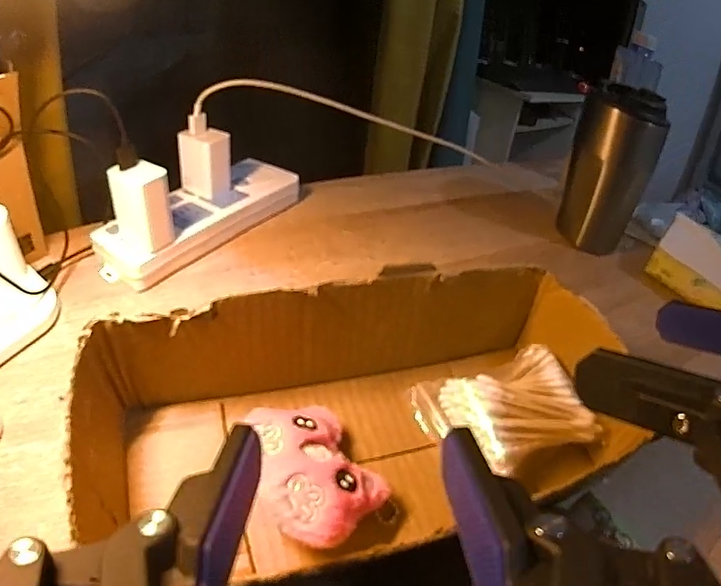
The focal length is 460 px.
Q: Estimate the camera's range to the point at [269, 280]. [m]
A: 0.338
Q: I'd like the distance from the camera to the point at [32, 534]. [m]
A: 0.160
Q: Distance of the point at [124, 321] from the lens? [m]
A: 0.194
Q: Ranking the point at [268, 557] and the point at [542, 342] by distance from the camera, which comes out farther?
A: point at [542, 342]
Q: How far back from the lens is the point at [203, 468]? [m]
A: 0.205
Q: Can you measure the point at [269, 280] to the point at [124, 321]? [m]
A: 0.152
